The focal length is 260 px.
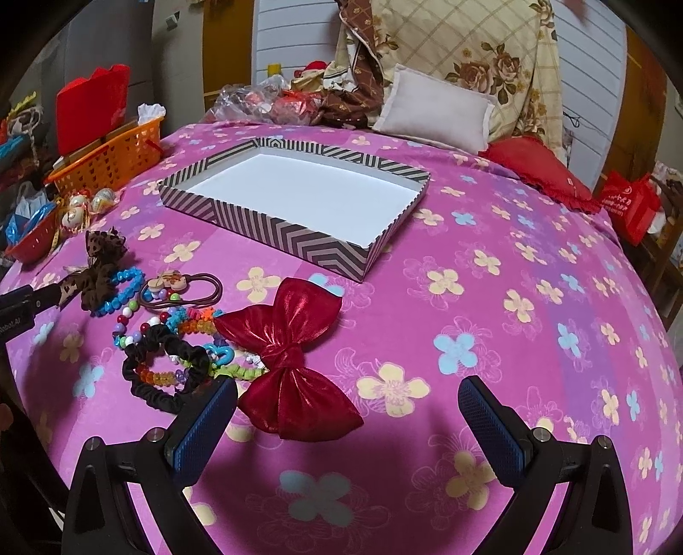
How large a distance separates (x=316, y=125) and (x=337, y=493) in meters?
1.033

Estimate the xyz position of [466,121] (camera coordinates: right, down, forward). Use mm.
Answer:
(437, -645, 696)

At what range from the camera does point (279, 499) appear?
4.39 inches

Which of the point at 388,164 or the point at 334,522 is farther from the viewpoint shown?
the point at 388,164

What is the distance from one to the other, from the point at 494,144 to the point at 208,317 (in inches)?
39.29

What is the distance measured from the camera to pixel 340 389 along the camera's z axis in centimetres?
14.6

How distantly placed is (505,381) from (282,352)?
0.162m

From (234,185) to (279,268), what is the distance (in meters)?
0.210

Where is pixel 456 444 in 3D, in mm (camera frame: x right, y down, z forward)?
(70, 87, 137)

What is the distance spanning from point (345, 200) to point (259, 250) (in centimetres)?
13.8

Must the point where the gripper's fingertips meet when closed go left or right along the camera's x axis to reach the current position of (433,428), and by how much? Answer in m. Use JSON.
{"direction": "right", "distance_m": 0.055}

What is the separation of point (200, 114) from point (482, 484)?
1.789 meters

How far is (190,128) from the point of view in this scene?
0.613m

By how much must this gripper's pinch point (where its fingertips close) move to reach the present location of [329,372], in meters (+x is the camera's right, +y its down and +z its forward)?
(-0.010, 0.008, 0.038)

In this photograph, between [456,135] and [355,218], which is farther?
[456,135]

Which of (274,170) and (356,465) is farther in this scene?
(274,170)

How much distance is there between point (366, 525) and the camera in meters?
0.104

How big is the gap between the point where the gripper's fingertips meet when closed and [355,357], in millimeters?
48

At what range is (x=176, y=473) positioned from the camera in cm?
5.1

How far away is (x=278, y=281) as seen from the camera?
219 millimetres

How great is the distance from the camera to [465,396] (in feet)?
0.337

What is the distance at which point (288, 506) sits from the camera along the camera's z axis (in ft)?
0.359

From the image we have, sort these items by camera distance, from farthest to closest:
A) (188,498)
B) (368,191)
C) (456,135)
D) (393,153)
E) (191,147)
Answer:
(456,135) > (191,147) > (393,153) > (368,191) > (188,498)

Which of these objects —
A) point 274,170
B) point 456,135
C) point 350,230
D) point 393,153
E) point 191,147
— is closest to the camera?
point 350,230

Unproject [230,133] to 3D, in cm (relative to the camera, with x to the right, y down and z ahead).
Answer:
(-33.4, -50.5, 61.0)

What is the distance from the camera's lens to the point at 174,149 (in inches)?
20.11

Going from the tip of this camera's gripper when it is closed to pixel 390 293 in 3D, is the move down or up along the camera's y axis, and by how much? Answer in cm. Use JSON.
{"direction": "up", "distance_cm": 4.5}
